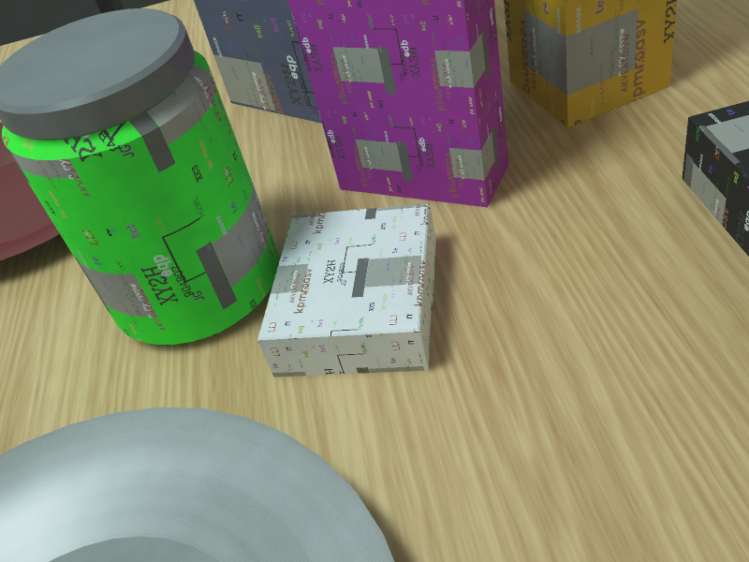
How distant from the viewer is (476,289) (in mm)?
353

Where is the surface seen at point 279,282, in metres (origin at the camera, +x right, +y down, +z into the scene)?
(-0.043, 0.001, 0.343)

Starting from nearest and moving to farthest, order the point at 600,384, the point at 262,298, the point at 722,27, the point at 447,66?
the point at 600,384, the point at 447,66, the point at 262,298, the point at 722,27

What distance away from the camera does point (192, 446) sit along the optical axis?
0.299 meters

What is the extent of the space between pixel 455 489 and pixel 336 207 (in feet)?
0.621

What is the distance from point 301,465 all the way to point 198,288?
10.2cm

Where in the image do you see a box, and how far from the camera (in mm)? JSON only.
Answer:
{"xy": [352, 293], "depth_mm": 329}

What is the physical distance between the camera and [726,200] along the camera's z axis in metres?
0.340

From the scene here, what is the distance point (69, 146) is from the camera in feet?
0.935

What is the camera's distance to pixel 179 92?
0.977 feet

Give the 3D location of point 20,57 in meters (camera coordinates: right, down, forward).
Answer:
(-0.147, -0.092, 0.314)

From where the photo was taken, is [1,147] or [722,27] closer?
[722,27]

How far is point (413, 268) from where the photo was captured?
0.333 m

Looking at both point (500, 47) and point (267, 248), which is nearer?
point (267, 248)

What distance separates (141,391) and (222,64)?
251 millimetres

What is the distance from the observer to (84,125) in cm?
28.0

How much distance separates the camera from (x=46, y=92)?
0.284m

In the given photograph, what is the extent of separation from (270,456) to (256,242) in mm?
111
